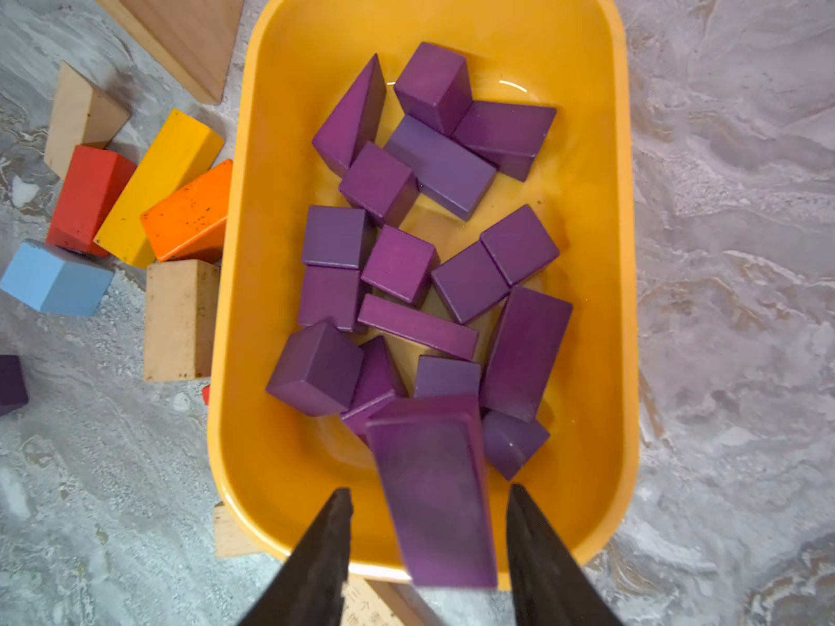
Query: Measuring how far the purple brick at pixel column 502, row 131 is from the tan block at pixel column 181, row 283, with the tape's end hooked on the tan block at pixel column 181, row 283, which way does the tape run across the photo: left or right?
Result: right
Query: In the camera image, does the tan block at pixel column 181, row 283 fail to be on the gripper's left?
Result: no
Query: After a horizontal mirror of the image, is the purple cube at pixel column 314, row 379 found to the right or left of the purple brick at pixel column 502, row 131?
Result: right
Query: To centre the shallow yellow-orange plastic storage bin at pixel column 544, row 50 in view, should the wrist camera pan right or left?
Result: right
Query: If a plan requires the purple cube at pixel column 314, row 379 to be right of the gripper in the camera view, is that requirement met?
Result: no
